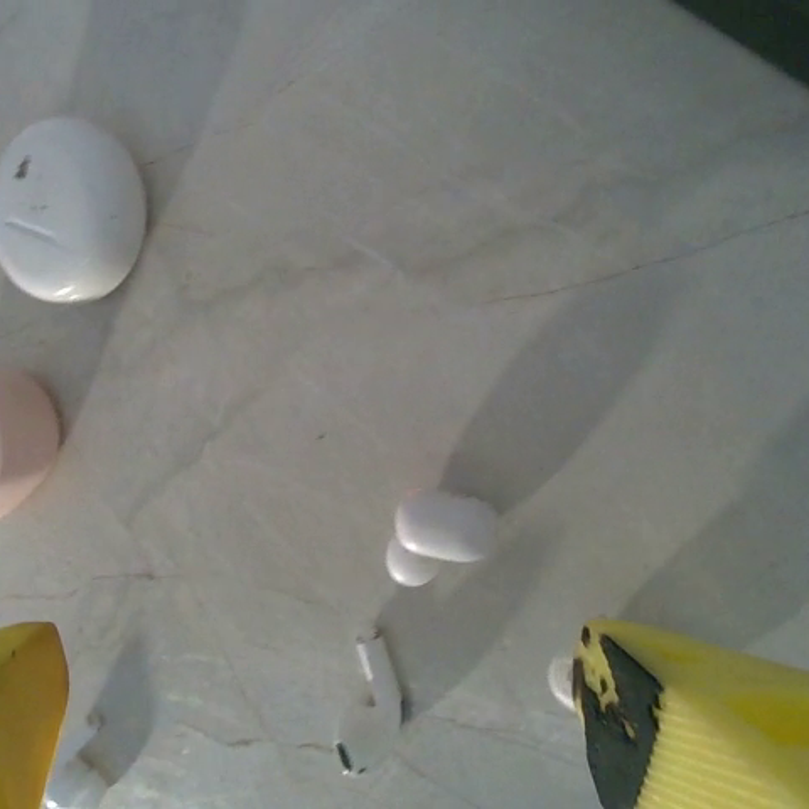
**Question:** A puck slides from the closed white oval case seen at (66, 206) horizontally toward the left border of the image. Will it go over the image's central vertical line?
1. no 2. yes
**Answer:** 1

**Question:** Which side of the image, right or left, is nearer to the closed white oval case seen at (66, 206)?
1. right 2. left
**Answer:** 2

